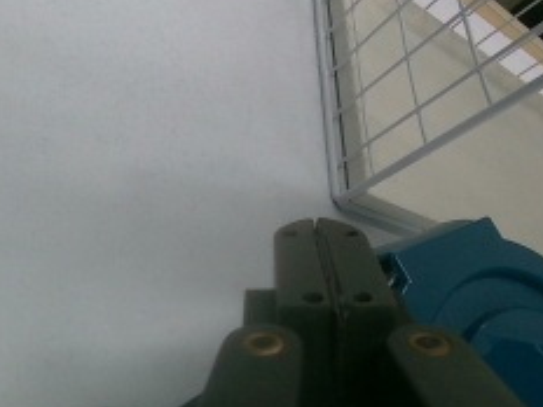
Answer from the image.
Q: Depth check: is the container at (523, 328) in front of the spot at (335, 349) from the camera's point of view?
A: no
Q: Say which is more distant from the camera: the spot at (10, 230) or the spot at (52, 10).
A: The spot at (52, 10) is further.
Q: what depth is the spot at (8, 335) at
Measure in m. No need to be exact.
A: It's about 0.12 m away.
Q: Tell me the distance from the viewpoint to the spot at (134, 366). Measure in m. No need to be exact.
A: The camera is 0.14 m from the spot at (134, 366).
